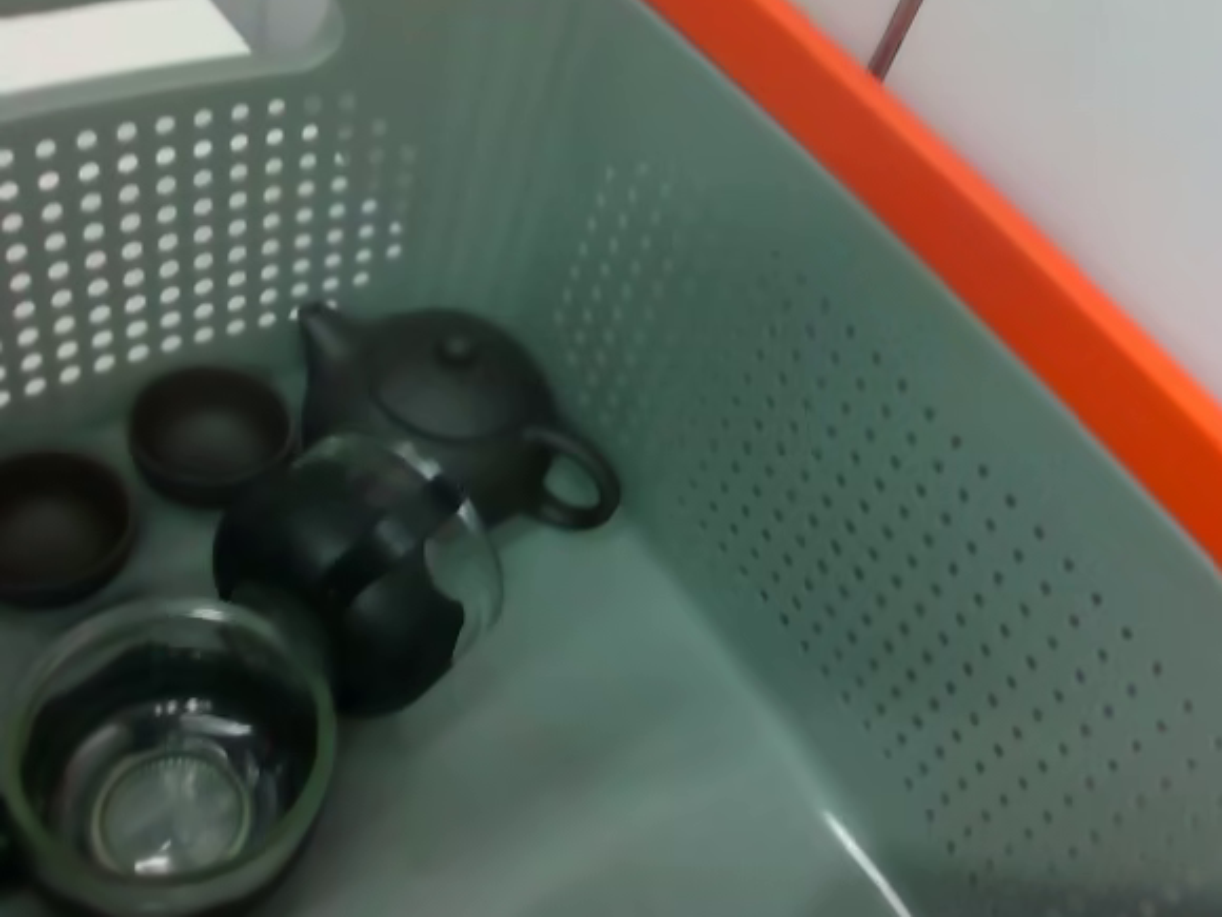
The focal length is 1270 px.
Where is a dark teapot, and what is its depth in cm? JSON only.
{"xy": [443, 380], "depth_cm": 38.9}
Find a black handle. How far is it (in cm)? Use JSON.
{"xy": [563, 443], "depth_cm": 40.7}
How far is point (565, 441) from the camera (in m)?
0.407
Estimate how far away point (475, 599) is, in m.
0.344
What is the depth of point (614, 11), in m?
0.349
